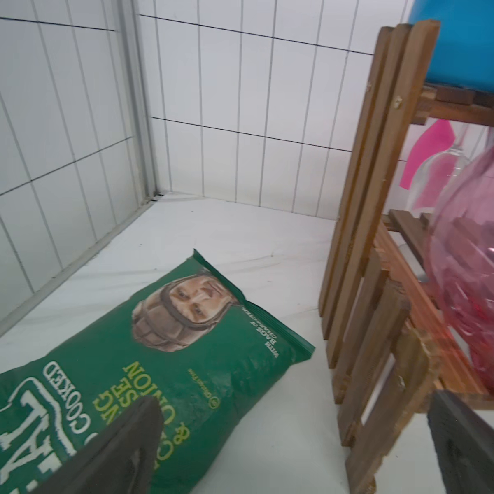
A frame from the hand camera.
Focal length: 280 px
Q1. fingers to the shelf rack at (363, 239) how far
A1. 14.7 cm

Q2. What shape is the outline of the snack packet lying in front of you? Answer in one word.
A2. Rectangular

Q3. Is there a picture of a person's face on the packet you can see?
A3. Yes, a face is printed on the packet.

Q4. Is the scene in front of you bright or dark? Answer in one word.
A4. Bright

